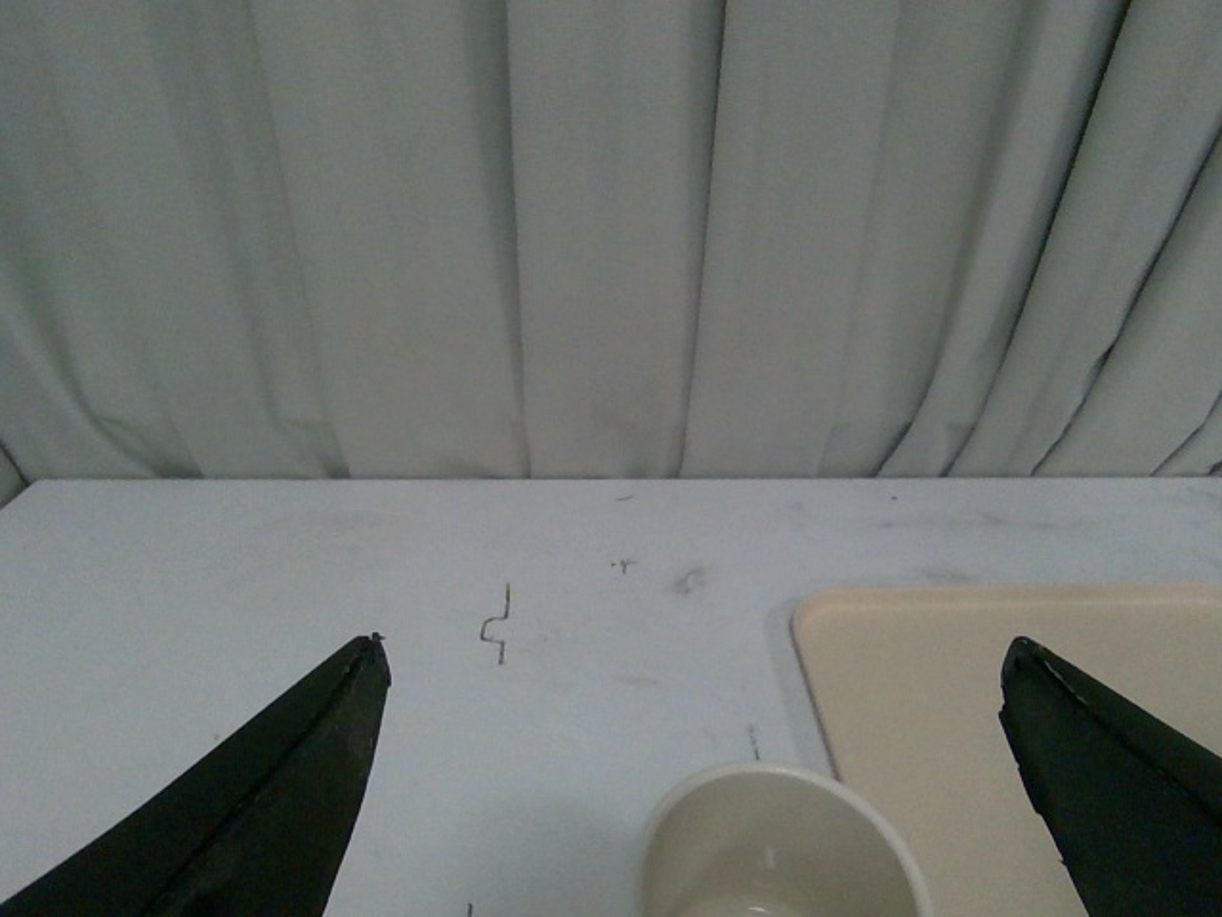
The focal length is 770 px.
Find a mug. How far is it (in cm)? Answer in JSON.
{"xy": [778, 845], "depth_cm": 30.1}
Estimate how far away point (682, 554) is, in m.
0.528
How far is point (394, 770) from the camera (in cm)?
38.0
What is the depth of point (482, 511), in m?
0.572
